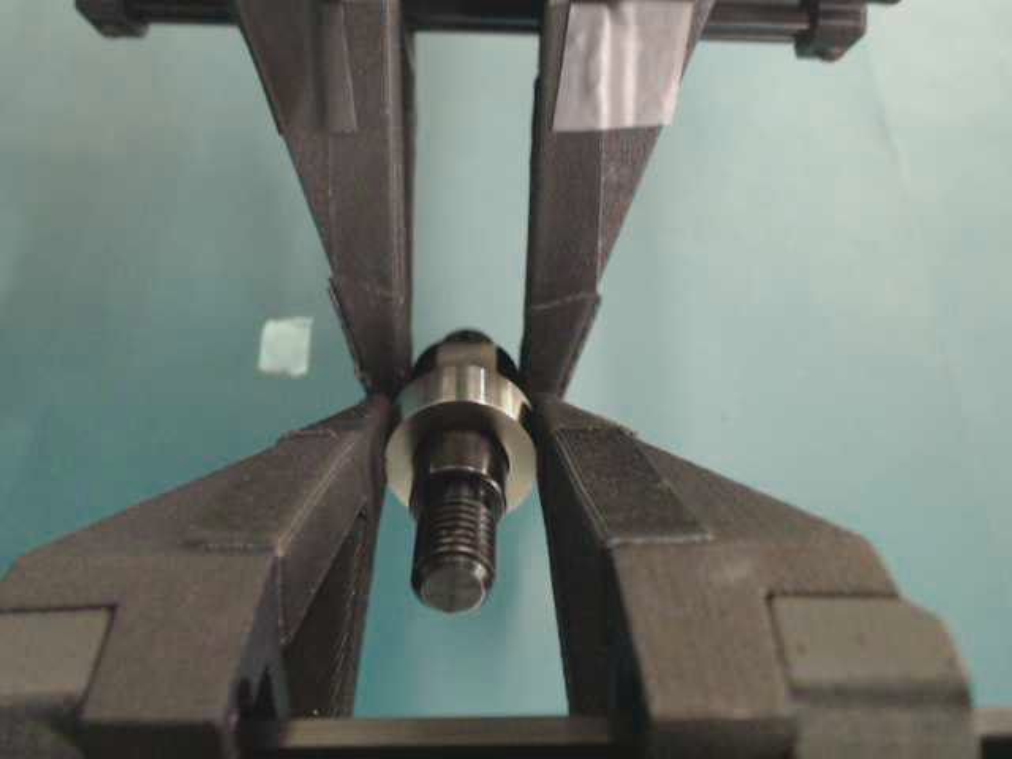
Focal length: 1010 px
To fit around the small pale tape square, the fingers should spread 1.0 cm.
Comparing how far the washer and the small pale tape square are from the camera, the nearer is the washer.
The distance separating the small pale tape square located at (285, 345) and the washer located at (457, 416) is roughly 6.6 cm.
